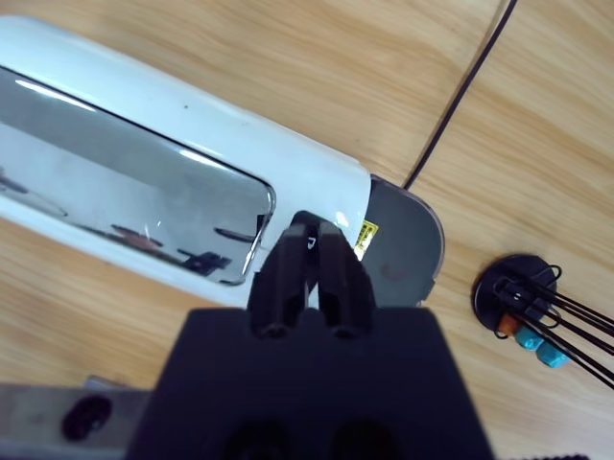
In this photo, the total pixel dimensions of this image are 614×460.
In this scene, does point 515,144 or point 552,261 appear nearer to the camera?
point 515,144

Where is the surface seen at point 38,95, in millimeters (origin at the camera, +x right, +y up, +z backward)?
(-109, 59, -109)

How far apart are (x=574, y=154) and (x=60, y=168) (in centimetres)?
47.6

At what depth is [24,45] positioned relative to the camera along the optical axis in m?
0.111

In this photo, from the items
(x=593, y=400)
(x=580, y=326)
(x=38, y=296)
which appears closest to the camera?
(x=38, y=296)

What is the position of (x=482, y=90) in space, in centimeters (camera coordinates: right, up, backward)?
(18.7, 17.0, -31.5)

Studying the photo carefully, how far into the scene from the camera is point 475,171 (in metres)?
0.336

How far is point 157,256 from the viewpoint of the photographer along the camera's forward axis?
12.5 cm

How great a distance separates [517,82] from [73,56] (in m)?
0.396

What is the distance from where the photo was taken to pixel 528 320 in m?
0.318

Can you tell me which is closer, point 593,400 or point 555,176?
point 555,176

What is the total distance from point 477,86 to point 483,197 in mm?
125

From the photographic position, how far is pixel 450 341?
15.42 inches

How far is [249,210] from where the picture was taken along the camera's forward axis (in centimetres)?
11.7

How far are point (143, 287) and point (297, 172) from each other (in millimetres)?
322

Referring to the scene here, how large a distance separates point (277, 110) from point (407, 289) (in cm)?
23.9

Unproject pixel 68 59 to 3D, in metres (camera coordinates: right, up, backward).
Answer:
(-0.102, 0.076, -0.114)

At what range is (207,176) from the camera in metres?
0.117

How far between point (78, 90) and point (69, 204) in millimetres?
46

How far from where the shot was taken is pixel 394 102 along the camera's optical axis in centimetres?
31.4

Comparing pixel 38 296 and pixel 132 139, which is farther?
pixel 38 296

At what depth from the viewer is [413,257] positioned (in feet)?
0.595

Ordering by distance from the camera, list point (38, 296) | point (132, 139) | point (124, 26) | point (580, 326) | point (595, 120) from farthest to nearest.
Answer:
1. point (580, 326)
2. point (38, 296)
3. point (595, 120)
4. point (124, 26)
5. point (132, 139)
